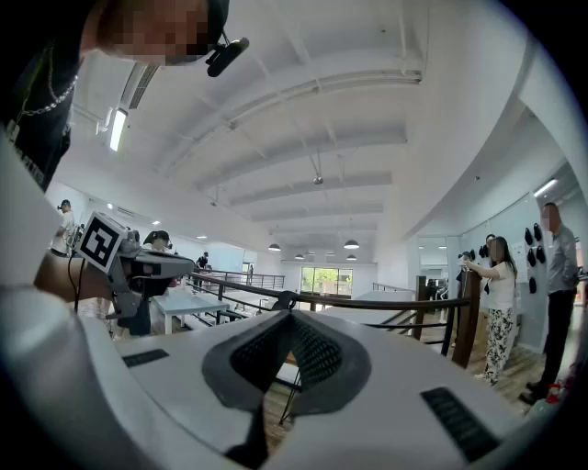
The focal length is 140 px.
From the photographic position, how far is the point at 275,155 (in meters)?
2.806

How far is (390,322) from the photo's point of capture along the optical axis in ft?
6.524

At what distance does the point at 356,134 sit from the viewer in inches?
82.06

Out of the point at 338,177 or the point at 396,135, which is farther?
the point at 338,177

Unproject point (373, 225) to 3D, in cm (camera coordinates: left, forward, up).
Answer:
(-343.0, 548.8, 65.7)

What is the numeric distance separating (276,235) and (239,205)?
7.628 feet

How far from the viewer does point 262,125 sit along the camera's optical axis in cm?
207.5

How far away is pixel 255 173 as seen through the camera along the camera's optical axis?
11.530 feet

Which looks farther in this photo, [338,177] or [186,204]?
[186,204]

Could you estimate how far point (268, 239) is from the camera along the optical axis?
21.170 ft

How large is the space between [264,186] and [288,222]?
7.384ft

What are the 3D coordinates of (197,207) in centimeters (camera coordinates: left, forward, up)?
(362.6, 458.7, 124.1)

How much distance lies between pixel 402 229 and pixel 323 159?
2.396 m

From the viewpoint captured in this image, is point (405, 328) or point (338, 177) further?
point (338, 177)

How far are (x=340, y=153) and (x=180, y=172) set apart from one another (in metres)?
4.282

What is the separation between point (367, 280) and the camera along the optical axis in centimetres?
606.2

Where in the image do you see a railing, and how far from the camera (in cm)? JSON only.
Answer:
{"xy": [367, 304], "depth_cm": 112.7}

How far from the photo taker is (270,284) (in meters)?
6.122
